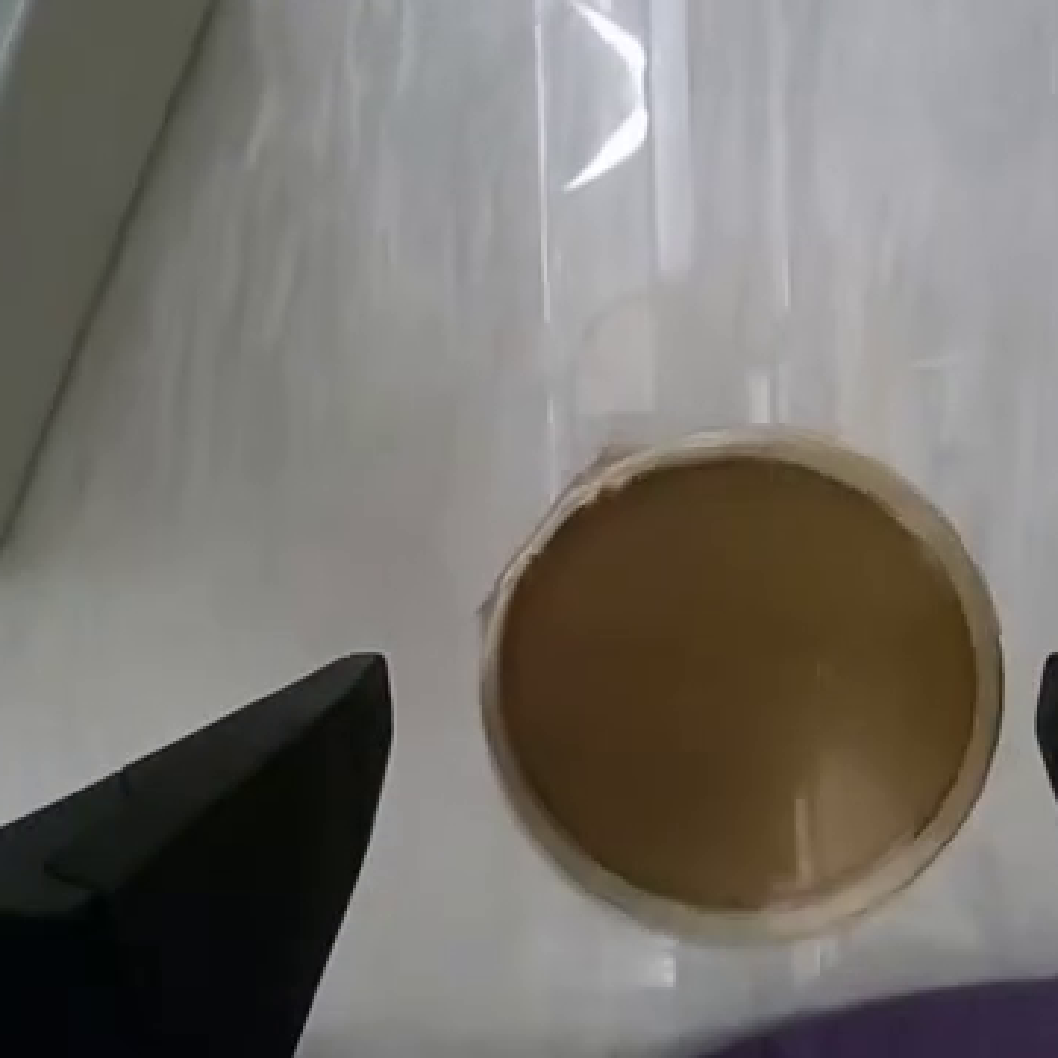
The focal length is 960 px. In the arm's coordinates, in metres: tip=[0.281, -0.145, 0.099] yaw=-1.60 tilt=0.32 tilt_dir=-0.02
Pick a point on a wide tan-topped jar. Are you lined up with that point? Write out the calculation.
Wide tan-topped jar: pixel (739, 683)
Where the gripper would land: (726, 703)
Error right in the image ≈ 0.001 m
Error up in the image ≈ 0.003 m
Image right, in the arm's axes = (cos(yaw), sin(yaw)) = (cos(-1.60), sin(-1.60)) = (-0.029, -1.000)
Image up, in the arm's axes = (-sin(yaw), cos(yaw)) = (1.000, -0.029)
Move = error right * image right + error up * image up = 0.001 * (-0.029, -1.000) + 0.003 * (1.000, -0.029) = (0.003, -0.001) m
Target = tip + move = (0.281, -0.145) + (0.003, -0.001) = (0.284, -0.146) m
Distance to move = sqrt(0.003^2 + (-0.001)^2) = 0.003 m
Lined up (within 0.02 m)? 0.003 < 0.02, so yes
